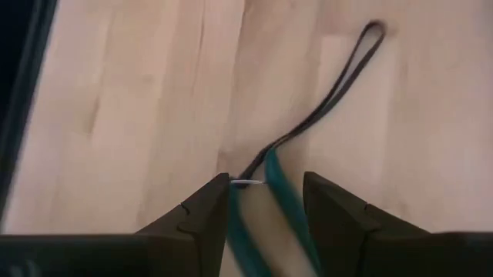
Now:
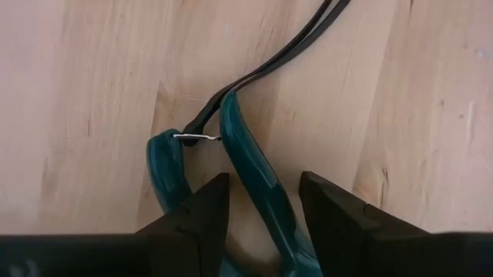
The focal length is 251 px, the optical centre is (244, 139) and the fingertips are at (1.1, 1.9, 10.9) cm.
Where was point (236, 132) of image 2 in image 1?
[277, 180]
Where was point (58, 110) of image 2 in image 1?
[151, 165]
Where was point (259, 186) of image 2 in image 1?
[300, 219]
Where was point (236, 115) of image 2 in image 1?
[276, 165]
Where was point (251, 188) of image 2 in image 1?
[291, 221]
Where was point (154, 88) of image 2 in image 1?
[216, 147]
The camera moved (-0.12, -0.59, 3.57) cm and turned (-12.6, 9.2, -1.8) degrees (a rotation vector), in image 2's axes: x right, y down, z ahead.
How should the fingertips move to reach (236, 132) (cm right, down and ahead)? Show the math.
Match in image 1: (277, 180)
Lens distortion: small
With the camera's turn undone = (277, 180) rotated by (12.6, -9.2, 1.8) degrees = (236, 125)
Parallax in y = 125 - 132 = -7 px, too small to triangulate
Depth by eye ≈ 9.2 cm
Right of the camera = (x - centre x) × depth / focal length = (236 - 244) × 9.2 / 251 = -0.3 cm
Down from the camera = (y - centre y) × depth / focal length = (132 - 139) × 9.2 / 251 = -0.3 cm
From the fingertips = (right, down, depth) - fingertips = (-0.3, -0.3, 9.2) - (1.1, 1.9, 10.9) = (-1.4, -2.2, -1.7) cm
Would closing now pinch that exact spot? no
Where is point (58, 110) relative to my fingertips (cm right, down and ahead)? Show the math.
Match in image 1: (151, 165)
Lens distortion: small
With the camera's turn undone = (151, 165) rotated by (12.6, -9.2, 1.8) degrees = (101, 105)
Parallax in x = 101 - 58 = 43 px
Pixels from centre = 101 - 244 = -143 px
Depth = (focal length × move right - pixels from centre × move ahead) / parallax = (251 × (-0.12) - (-143) × 3.57) / 43 = (-30.12 - (-510.51)) / 43 = 480.39 / 43 = 11.2 cm
Right of the camera = (x - centre x) × depth / focal length = (58 - 244) × 11.2 / 251 = -8.3 cm
Down from the camera = (y - centre y) × depth / focal length = (110 - 139) × 11.2 / 251 = -1.3 cm
From the fingertips = (right, down, depth) - fingertips = (-8.3, -1.3, 11.2) - (1.1, 1.9, 10.9) = (-9.4, -3.2, 0.3) cm
Would closing now pinch that exact spot? no
